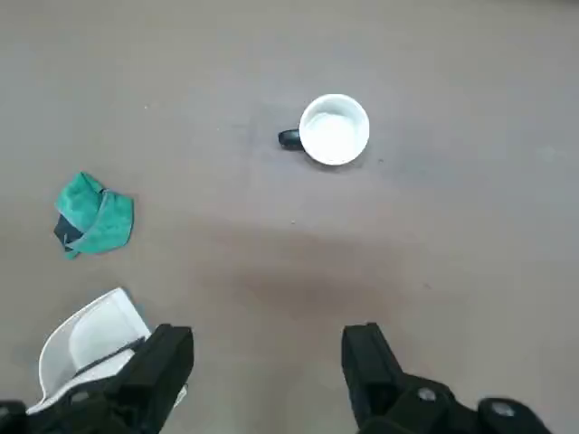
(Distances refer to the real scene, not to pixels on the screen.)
* **d(pixel (40,58), pixel (59,345)):** 465 mm.
* **closest between pixel (562,287) and pixel (338,105):** Pixel (338,105).
* **pixel (139,223) z-depth:** 580 mm.
* **range to pixel (80,341):** 601 mm.
* **3D dist pixel (526,325) to pixel (338,105):** 500 mm.
* **range to pixel (526,325):** 607 mm.
* **pixel (40,58) z distance from camera:** 542 mm.
